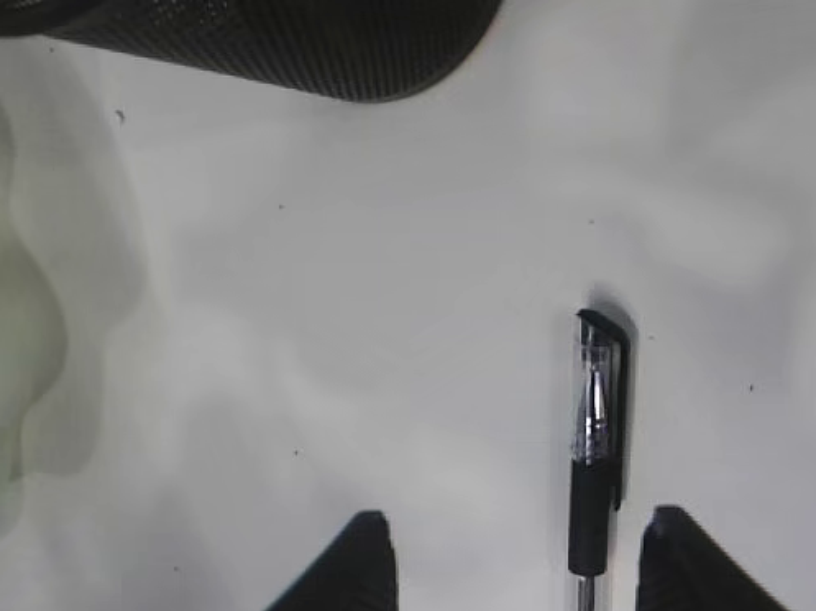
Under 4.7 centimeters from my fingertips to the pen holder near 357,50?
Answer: no
